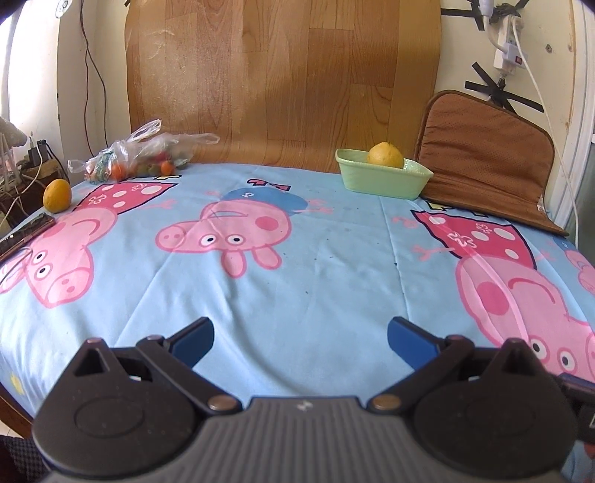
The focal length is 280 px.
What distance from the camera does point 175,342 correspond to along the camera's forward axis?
93mm

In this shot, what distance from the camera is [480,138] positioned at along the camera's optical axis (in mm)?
475

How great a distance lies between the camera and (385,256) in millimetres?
286

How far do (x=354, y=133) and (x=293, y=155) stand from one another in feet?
0.469

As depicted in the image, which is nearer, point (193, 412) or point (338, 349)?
point (193, 412)

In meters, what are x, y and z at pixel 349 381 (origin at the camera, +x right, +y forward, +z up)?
(0.029, 0.167, -0.083)

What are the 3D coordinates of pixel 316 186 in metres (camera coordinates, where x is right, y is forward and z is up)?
(0.020, 0.461, 0.117)

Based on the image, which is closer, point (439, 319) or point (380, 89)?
point (439, 319)

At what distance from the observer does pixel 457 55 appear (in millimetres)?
403

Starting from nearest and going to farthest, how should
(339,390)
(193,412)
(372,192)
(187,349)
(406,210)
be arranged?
(193,412) → (187,349) → (339,390) → (406,210) → (372,192)

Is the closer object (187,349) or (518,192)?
(187,349)

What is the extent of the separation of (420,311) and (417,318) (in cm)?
1.0

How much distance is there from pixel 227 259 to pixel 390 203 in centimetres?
27.1

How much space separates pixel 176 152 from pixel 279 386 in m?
0.521

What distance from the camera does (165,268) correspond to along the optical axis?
0.822 feet

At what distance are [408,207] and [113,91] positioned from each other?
2.679 feet

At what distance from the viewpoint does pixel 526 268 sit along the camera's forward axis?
280mm

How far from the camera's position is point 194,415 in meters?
0.051

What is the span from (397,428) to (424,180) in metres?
0.446

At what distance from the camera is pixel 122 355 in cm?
7.6

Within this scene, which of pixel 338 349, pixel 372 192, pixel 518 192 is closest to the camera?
pixel 338 349

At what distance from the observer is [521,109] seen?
42.6cm

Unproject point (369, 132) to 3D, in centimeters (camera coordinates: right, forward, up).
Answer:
(14.0, 54.6, 26.4)
